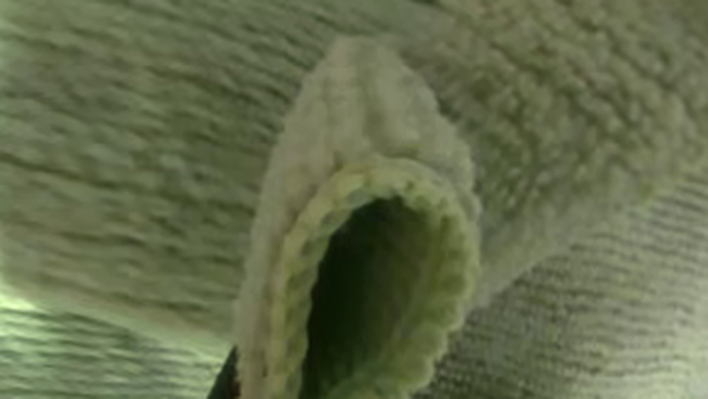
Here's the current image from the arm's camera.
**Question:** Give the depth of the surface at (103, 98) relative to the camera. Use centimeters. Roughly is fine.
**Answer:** 11

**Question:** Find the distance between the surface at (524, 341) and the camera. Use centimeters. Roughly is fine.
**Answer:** 15

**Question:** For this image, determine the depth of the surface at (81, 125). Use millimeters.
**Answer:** 114

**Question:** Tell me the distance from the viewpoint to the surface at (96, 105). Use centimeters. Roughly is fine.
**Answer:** 11

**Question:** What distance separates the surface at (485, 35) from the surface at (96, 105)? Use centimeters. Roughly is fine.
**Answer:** 6

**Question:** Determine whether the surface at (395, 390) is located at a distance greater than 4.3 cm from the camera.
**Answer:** yes

